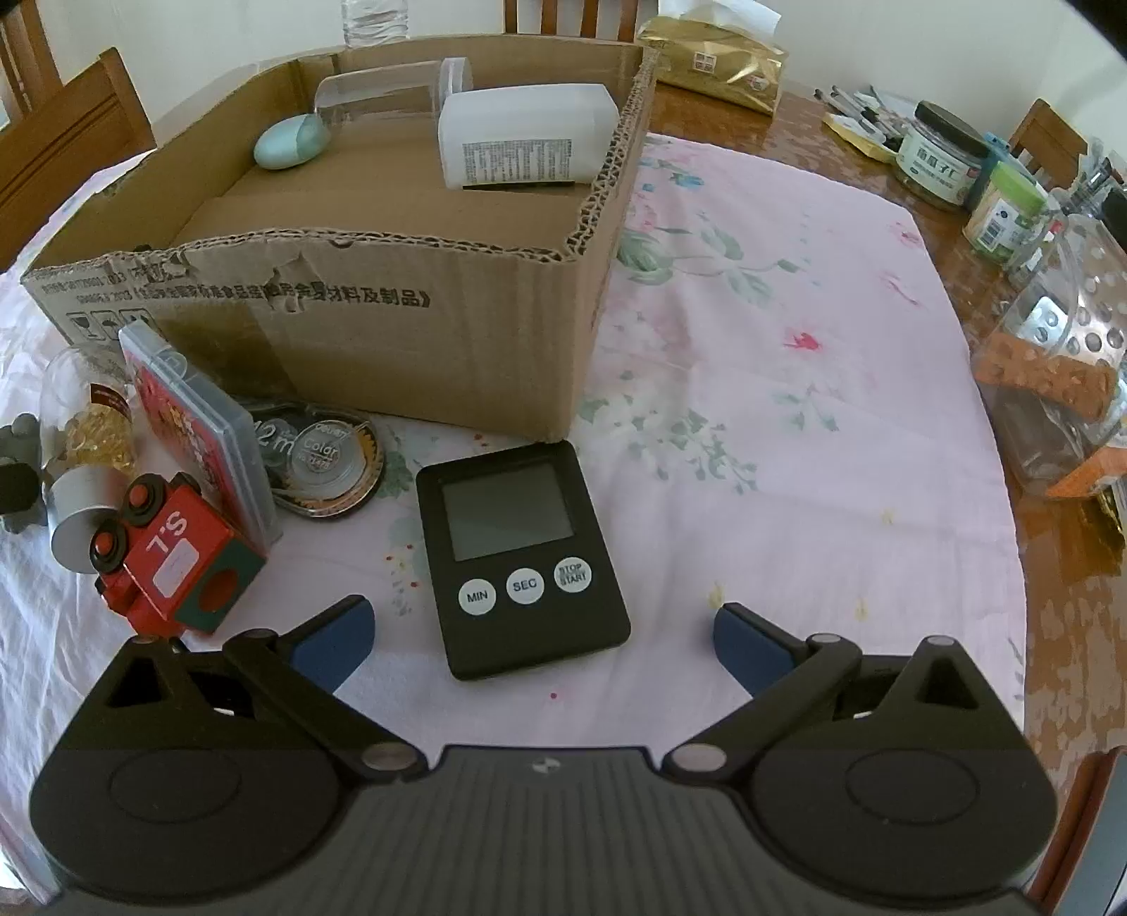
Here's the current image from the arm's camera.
Input: If someone who confuses left with right were asked to point at the object on the right here, which would they point at, the black timer or the red toy block located at x=168, y=556?
Output: the red toy block
Input: Would a gripper entering from the right border of the photo reach the tape dispenser sooner than one entering from the left border?
Output: no
Input: With the gripper at the image centre, which of its sides is more likely to bump the cardboard box located at x=351, y=317, left or right?
Output: left
Input: Suppose the picture is spun 180°: on which side of the black timer does the tape dispenser land, right or left?
Output: right
Input: When the cardboard box located at x=351, y=317 is dragged toward the photo's centre, which side of it trails, right or left?
Output: left
Input: Which of the black timer or the white bottle located at x=521, y=134 has the larger y coordinate if y increases downward in the image?
Output: the black timer
